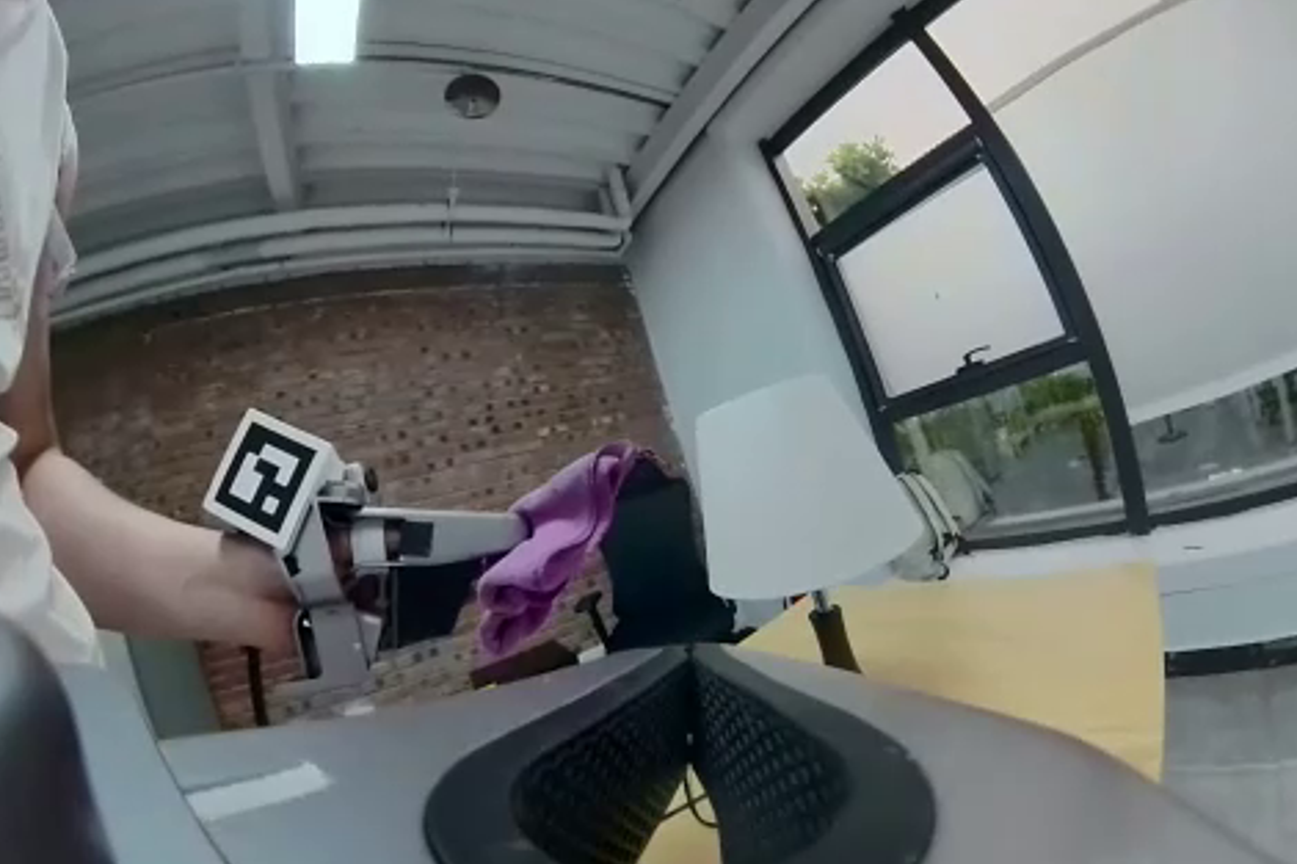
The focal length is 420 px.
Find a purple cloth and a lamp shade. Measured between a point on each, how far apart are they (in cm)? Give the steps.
Purple cloth: at (569, 509), depth ≈ 26.0 cm
Lamp shade: at (804, 509), depth ≈ 31.9 cm
Offset across the image ≈ 16.7 cm
Depth offset = 31.9 - 26.0 = 5.9 cm
Distance = sqrt(offset across the image^2 + depth offset^2) = sqrt(16.7^2 + 5.9^2) = 17.7 cm
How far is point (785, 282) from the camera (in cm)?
171.7
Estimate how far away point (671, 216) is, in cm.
221.9
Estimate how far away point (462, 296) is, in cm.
203.9
